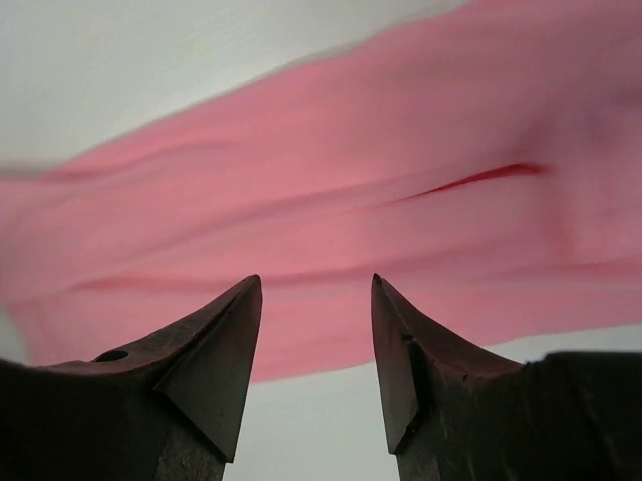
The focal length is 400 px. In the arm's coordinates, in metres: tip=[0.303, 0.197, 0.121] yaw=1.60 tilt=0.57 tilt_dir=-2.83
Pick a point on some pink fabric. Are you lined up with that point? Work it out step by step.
Pink fabric: at (326, 174)
Where the gripper would land: (351, 214)
Error right in the picture ≈ -0.014 m
Error up in the picture ≈ 0.024 m
Picture right, in the arm's axes = (cos(yaw), sin(yaw)) = (cos(1.60), sin(1.60)) = (-0.029, 1.000)
Picture up, in the arm's axes = (-sin(yaw), cos(yaw)) = (-1.000, -0.029)
Move = error right * picture right + error up * picture up = -0.014 * (-0.029, 1.000) + 0.024 * (-1.000, -0.029) = (-0.024, -0.015) m
Target = tip + move = (0.303, 0.197) + (-0.024, -0.015) = (0.279, 0.182) m
Length of the move = sqrt((-0.024)^2 + (-0.015)^2) = 0.028 m
Lined up (within 0.02 m)? 0.028 >= 0.02, so no
